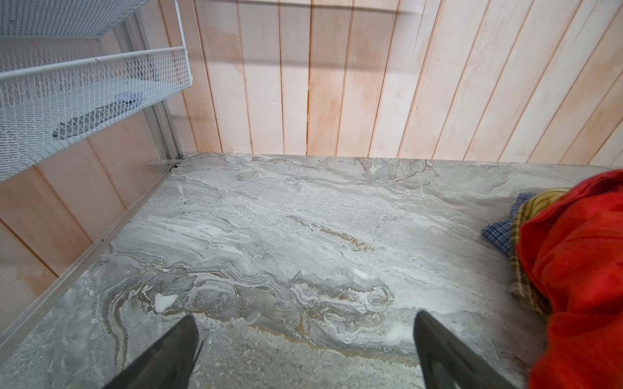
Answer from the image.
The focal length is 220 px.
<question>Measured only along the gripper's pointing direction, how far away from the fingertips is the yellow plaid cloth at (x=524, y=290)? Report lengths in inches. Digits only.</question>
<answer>3.5</answer>
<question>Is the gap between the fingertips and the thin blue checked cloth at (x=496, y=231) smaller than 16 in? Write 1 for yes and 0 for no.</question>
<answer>1</answer>
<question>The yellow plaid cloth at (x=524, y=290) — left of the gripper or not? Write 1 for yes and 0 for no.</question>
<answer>0</answer>
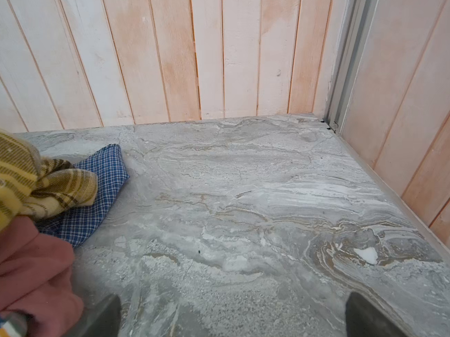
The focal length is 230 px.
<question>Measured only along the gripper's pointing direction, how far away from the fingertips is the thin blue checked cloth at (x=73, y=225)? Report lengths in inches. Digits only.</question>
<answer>5.2</answer>
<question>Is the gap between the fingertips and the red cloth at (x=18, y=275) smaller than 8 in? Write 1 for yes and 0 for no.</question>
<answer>1</answer>
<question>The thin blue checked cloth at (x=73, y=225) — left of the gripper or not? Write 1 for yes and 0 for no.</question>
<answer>1</answer>
